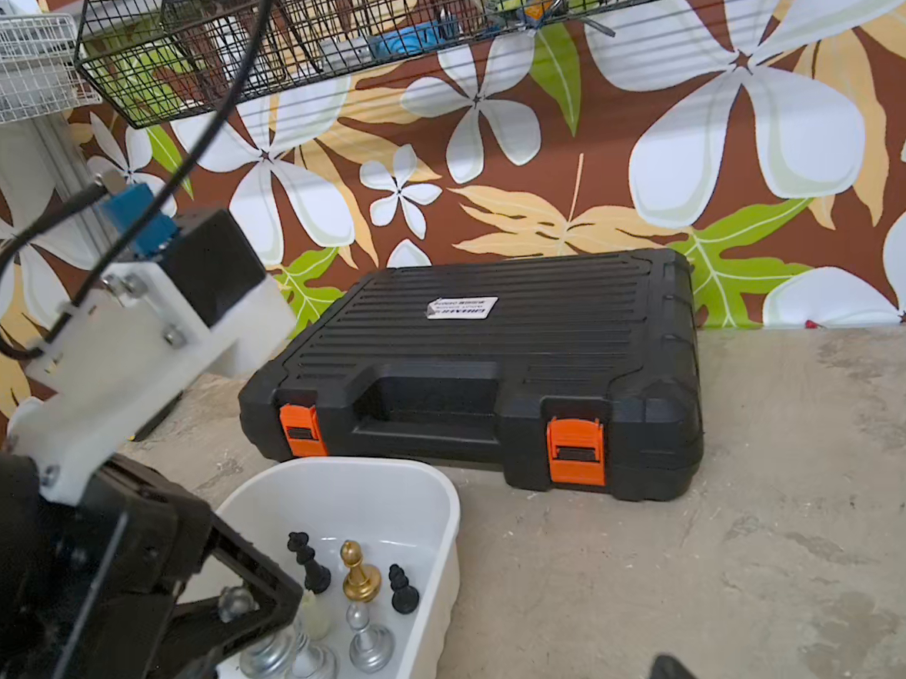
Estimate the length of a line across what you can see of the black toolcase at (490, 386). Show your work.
Physical size ≈ 35.5 cm
Edge pixels: (240, 405), (697, 371)
Size in the image = √((697 − 240)² + (405 − 371)²) = 458 px
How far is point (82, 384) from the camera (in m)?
0.146
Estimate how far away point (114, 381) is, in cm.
14.9
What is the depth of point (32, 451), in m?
0.140
